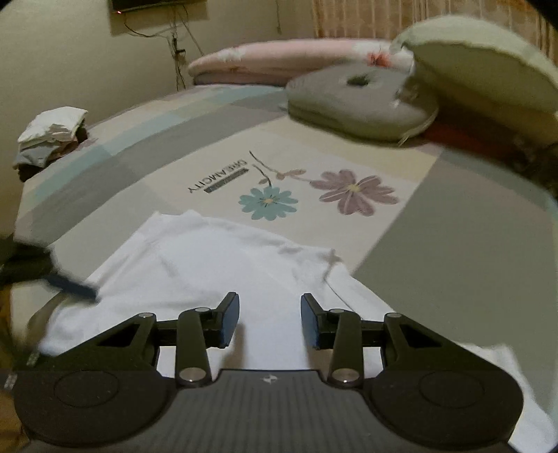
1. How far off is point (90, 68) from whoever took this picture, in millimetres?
The camera is 1072 mm from point (90, 68).
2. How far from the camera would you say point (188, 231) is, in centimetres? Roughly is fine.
26 cm, roughly.
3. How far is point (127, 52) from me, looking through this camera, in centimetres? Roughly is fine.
Depth: 119 cm.
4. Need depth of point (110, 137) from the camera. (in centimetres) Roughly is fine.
It's roughly 64 cm from the lens.
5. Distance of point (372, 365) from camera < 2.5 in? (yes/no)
no
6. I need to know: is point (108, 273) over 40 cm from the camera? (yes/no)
no
